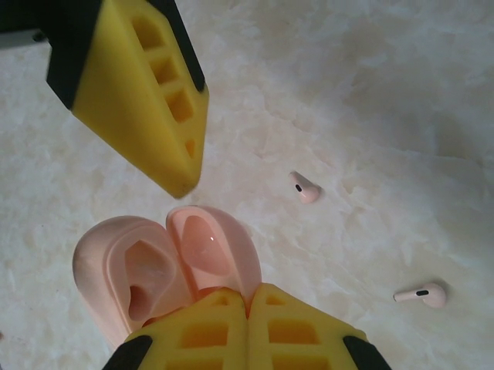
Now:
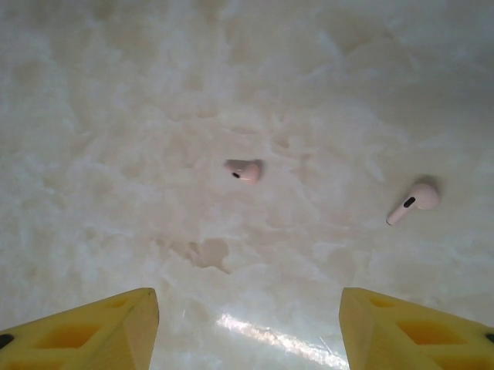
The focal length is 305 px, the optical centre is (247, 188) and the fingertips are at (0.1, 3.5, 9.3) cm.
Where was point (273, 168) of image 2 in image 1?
[328, 201]
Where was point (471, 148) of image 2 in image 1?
[491, 283]
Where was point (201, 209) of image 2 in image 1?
[248, 194]
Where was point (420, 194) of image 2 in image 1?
[433, 292]
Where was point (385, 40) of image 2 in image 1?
[475, 165]
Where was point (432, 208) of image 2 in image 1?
[434, 307]
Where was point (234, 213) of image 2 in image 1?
[274, 214]
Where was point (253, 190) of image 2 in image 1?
[301, 207]
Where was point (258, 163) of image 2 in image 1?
[319, 189]
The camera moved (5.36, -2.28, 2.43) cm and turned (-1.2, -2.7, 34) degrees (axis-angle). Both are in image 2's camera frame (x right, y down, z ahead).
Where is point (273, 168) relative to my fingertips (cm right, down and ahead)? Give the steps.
Match in image 1: (328, 201)
Lens distortion: small
With the camera's turn undone = (328, 201) rotated by (1.2, 2.7, -34) degrees = (334, 143)
Disparity in x = 334 - 273 = 61 px
Pixels from centre = 334 - 247 = 87 px
Depth = (focal length * move right - pixels from centre * move ahead) / disparity = (305 * 5.36 - 87 * 2.43) / 61 = (1634.8 - 211.41) / 61 = 1423.39 / 61 = 23.3 cm
Right of the camera = (x - centre x) * depth / focal length = (273 - 247) * 23.3 / 305 = 2.0 cm
Down from the camera = (y - centre y) * depth / focal length = (168 - 188) * 23.3 / 305 = -1.5 cm
From the fingertips = (right, down, depth) - fingertips = (2.0, -1.5, 23.3) - (0.1, 3.5, 9.3) = (1.9, -5.0, 14.0) cm
Is that point where the fingertips would close? no
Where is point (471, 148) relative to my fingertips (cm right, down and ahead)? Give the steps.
Match in image 1: (491, 283)
Lens distortion: small
With the camera's turn undone = (491, 283) rotated by (1.2, 2.7, -34) degrees = (525, 118)
Disparity in x = 525 - 471 = 54 px
Pixels from centre = 525 - 247 = 278 px
Depth = (focal length * move right - pixels from centre * move ahead) / disparity = (305 * 5.36 - 278 * 2.43) / 54 = (1634.8 - 675.54) / 54 = 959.26 / 54 = 17.8 cm
Right of the camera: about 13.3 cm
Down from the camera: about -2.4 cm
From the fingertips = (right, down, depth) - fingertips = (13.3, -2.4, 17.8) - (0.1, 3.5, 9.3) = (13.2, -5.9, 8.5) cm
Is that point where the fingertips would close? no
